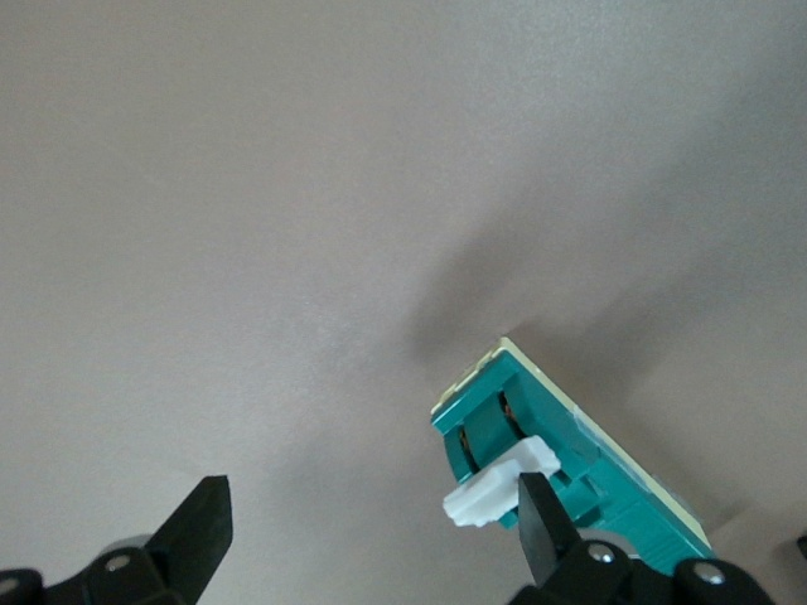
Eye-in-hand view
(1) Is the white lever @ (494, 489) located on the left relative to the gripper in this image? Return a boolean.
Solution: False
